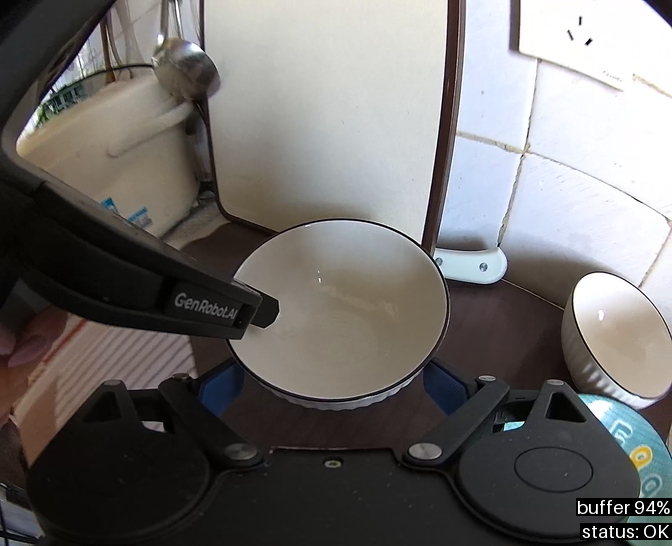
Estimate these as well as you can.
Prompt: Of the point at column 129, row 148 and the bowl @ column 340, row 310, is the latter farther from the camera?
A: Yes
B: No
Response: B

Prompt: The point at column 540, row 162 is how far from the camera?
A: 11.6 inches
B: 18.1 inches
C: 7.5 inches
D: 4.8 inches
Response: C

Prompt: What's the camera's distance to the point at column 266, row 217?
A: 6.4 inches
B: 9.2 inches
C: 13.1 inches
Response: C

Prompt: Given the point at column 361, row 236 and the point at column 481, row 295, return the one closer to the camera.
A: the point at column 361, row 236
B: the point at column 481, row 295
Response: A

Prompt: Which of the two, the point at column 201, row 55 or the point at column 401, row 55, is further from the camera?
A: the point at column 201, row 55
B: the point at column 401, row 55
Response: A

